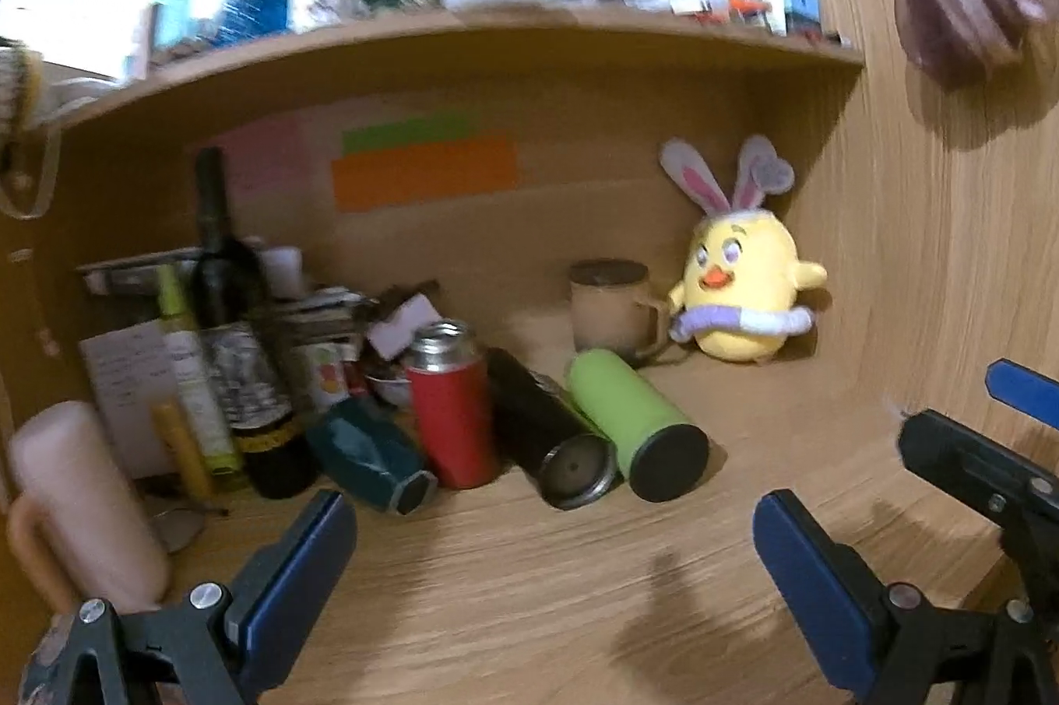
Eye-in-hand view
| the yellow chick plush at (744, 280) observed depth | 487 mm. |
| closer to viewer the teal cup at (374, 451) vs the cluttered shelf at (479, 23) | The cluttered shelf. |
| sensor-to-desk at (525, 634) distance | 241 mm. |
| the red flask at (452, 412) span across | 58 mm. |
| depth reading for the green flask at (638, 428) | 334 mm. |
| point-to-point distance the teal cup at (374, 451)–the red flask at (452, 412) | 66 mm. |
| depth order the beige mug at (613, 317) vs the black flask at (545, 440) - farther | The beige mug. |
